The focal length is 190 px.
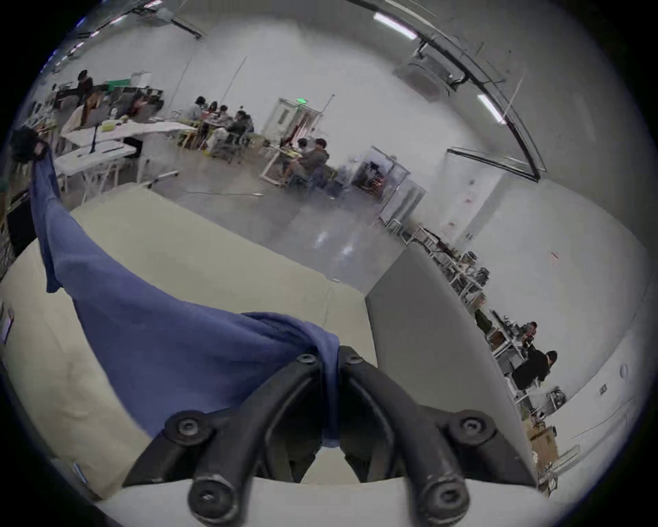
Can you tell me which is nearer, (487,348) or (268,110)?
(487,348)

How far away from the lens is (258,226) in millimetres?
2312

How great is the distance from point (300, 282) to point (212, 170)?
10.625 feet

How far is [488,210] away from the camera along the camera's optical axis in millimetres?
5215

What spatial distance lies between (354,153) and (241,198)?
15.020ft

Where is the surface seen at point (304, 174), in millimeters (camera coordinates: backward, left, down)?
(-3562, 484, -1762)

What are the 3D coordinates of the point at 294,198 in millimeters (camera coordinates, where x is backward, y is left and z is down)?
(-3808, 700, -1334)

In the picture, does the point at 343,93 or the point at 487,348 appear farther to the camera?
the point at 343,93

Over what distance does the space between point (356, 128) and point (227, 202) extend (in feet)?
16.674

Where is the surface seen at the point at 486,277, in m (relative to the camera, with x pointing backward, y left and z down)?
(-4.122, -4.207, 0.354)

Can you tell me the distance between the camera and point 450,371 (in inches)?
20.48

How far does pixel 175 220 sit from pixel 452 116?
26.536ft

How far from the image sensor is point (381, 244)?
4.444m

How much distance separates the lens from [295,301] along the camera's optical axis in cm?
97.2

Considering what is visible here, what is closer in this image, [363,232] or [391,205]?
[363,232]

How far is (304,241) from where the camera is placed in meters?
2.607

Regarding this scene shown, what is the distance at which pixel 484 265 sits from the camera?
508.5 centimetres

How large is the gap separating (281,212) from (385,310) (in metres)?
2.453

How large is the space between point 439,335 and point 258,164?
536.4 cm

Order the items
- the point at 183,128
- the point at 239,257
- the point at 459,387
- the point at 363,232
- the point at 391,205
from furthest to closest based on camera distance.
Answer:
1. the point at 391,205
2. the point at 363,232
3. the point at 183,128
4. the point at 239,257
5. the point at 459,387

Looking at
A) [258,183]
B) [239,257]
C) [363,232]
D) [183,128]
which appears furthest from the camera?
[363,232]

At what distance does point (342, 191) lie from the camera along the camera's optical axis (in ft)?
18.494

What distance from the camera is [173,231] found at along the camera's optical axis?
0.837 metres
